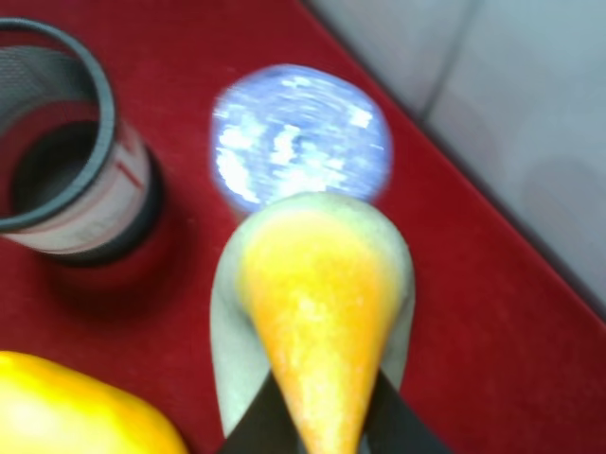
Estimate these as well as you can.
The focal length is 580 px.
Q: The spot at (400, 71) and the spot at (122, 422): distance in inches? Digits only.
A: 9.1
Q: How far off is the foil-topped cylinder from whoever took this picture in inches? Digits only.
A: 8.2
